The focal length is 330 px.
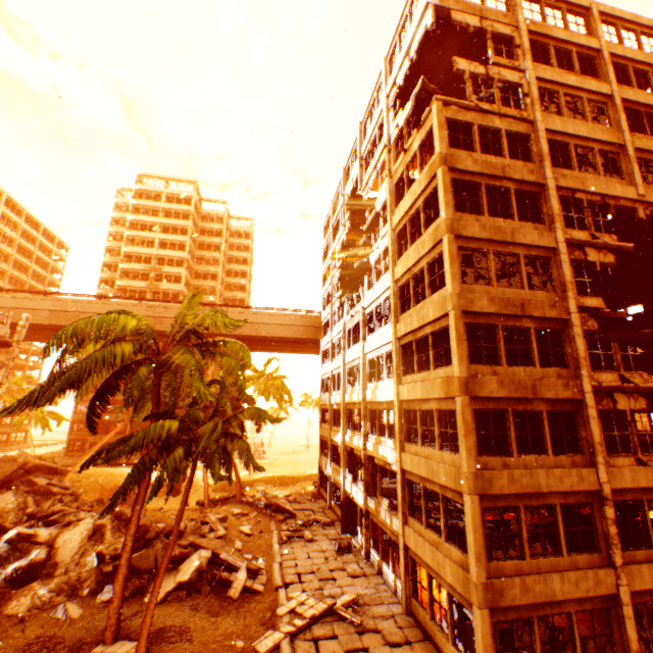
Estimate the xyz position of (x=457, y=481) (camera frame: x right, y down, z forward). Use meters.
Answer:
(4.30, 5.07, 10.71)

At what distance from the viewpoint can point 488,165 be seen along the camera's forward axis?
13.6 meters

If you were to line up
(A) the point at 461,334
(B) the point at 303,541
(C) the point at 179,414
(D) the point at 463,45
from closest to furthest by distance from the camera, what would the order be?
1. (C) the point at 179,414
2. (A) the point at 461,334
3. (D) the point at 463,45
4. (B) the point at 303,541

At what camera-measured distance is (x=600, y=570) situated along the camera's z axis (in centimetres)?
1043

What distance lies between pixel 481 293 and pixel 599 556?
371 inches

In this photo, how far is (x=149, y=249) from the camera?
55.2 m

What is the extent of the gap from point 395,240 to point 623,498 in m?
13.9

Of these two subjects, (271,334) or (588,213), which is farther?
(271,334)

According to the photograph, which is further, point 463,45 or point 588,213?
point 463,45

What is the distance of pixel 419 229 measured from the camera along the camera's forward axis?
59.5ft

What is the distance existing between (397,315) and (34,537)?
70.9ft

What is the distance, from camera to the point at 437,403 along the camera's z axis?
12.4 meters

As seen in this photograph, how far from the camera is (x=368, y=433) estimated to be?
1969 centimetres

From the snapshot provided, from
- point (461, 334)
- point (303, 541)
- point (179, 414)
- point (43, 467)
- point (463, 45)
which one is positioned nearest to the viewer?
point (179, 414)

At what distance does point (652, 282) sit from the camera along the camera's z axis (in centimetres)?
2508

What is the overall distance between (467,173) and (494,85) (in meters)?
5.44

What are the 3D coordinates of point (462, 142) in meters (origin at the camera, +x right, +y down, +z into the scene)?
(6.68, -9.02, 16.00)

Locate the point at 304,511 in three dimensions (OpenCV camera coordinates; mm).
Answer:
(-1800, 15199, 26797)

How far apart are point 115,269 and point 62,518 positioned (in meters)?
53.8

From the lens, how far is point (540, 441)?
21.6 metres

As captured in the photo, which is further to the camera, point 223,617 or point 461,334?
point 223,617

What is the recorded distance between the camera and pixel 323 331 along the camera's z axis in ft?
119

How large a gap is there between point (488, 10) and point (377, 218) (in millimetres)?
11096
